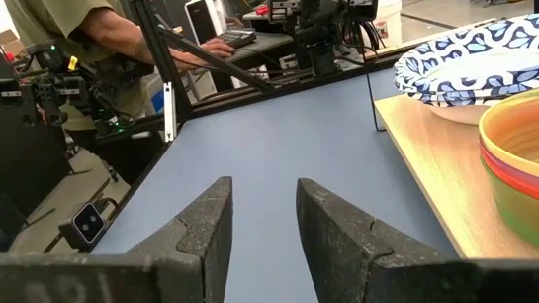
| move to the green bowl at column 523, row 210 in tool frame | Right: 15.2 centimeters, down: 4.6 centimeters, forward: 5.7 centimeters |
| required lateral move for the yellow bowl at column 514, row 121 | Right |
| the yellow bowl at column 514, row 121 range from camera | 21.5 centimeters |
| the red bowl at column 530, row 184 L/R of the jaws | Right |
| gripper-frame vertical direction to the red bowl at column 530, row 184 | Down |
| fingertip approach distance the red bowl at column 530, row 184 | 5.0 centimeters |
